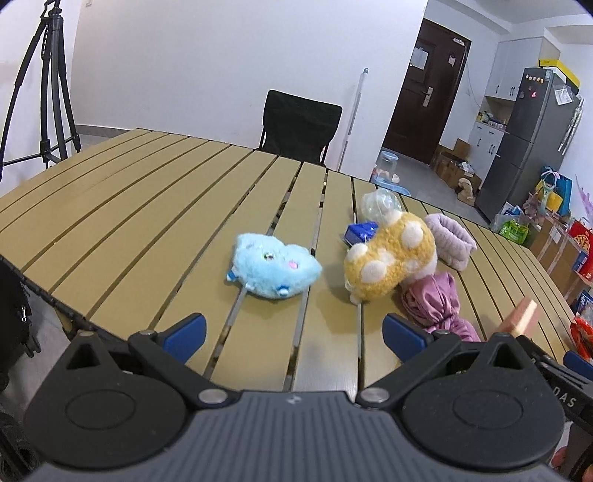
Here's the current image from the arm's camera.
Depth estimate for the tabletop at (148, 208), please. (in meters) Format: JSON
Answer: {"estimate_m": 0.34}
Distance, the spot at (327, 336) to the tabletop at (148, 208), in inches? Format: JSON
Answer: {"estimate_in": 11}
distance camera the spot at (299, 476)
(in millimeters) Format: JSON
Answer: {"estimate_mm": 36}
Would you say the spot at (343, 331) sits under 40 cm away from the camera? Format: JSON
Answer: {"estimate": true}
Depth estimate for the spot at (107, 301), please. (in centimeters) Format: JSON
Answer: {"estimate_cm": 20}
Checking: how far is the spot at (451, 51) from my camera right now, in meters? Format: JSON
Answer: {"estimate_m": 2.75}
